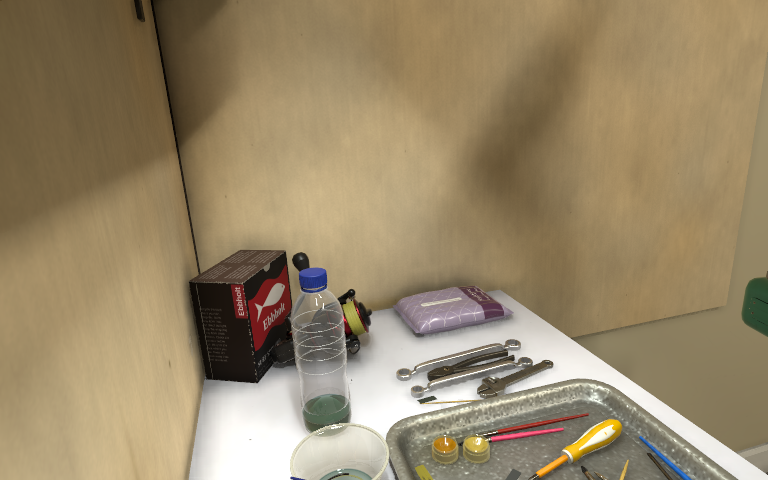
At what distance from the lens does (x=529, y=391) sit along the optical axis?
593 mm

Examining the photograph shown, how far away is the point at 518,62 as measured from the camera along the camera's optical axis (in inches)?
33.80

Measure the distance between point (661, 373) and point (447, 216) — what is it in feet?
2.51

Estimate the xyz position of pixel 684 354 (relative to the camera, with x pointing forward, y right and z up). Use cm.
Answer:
(119.8, 77.7, -29.6)

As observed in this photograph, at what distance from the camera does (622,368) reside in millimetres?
1149

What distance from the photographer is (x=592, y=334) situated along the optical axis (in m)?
1.09

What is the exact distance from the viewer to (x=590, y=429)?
519mm

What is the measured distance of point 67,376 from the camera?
0.26m

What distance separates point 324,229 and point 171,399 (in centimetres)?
41.4

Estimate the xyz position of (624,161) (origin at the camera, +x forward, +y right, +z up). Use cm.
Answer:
(98.0, 50.9, 16.6)

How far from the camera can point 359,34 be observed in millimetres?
769

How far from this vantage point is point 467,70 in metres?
0.84

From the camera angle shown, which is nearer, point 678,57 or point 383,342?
point 383,342

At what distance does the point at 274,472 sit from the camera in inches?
20.23

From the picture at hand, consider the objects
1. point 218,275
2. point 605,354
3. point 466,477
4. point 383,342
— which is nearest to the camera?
point 466,477

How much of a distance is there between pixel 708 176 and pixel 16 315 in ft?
4.10

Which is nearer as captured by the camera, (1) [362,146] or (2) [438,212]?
(1) [362,146]

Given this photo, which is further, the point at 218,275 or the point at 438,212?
the point at 438,212

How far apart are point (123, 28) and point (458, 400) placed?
591 mm

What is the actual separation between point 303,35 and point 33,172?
0.58 meters

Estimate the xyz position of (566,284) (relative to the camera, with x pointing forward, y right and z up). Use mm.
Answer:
(1020, 402, -98)

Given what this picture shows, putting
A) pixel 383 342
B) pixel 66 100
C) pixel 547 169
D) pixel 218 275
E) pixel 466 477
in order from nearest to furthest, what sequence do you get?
pixel 66 100 < pixel 466 477 < pixel 218 275 < pixel 383 342 < pixel 547 169

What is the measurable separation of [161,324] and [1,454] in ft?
1.01
